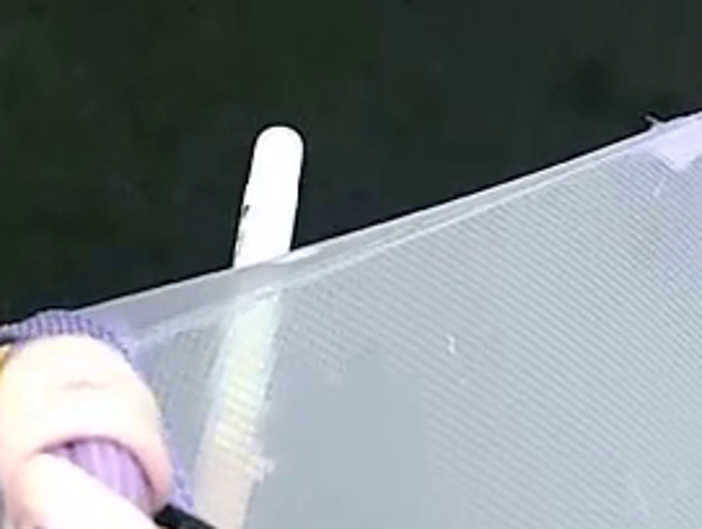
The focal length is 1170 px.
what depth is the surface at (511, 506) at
The z-distance from the camera to the surface at (511, 506) is 25.3 cm.
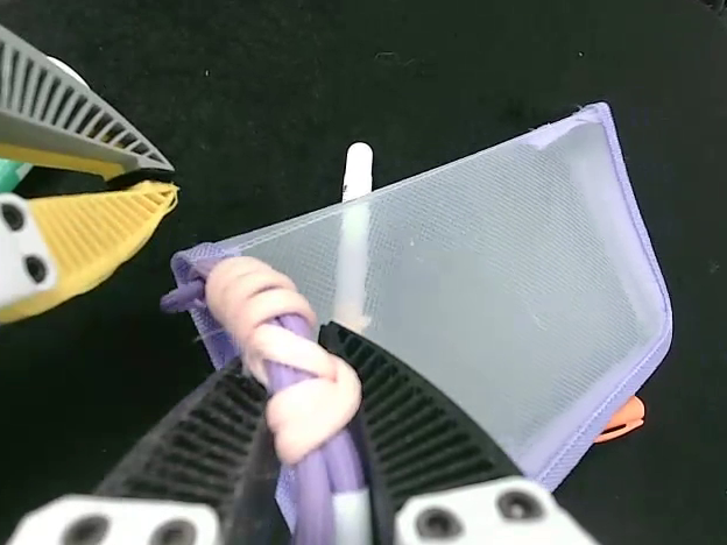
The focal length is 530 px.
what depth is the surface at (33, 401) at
The z-distance from the camera to the surface at (33, 401) is 17.6 cm.
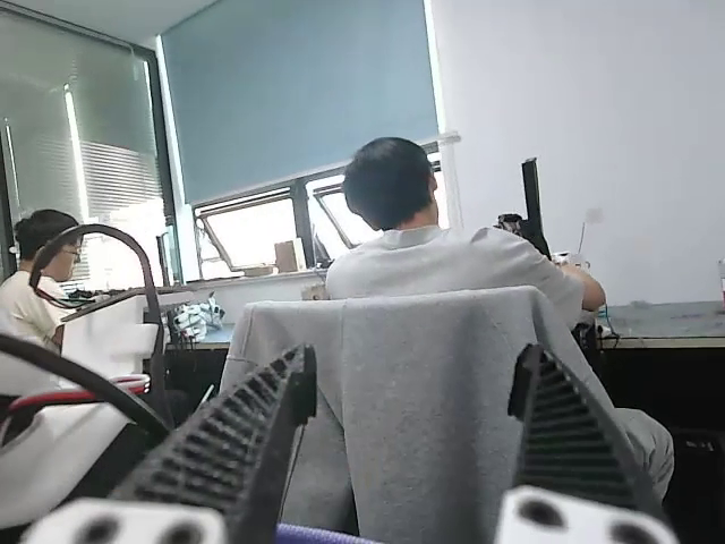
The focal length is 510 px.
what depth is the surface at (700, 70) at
The z-distance from the camera to the surface at (700, 70) is 152.7 cm.
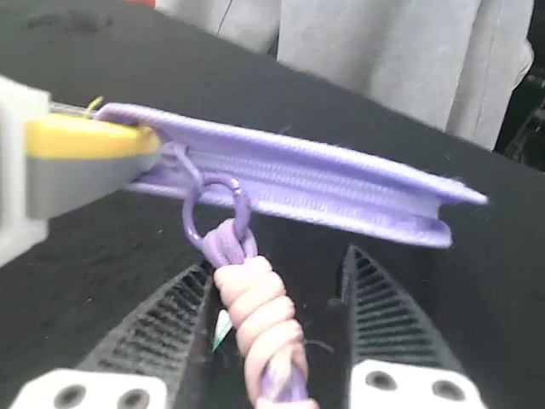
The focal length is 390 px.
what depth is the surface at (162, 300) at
The z-distance from the camera to the surface at (162, 300) is 10.1 cm.
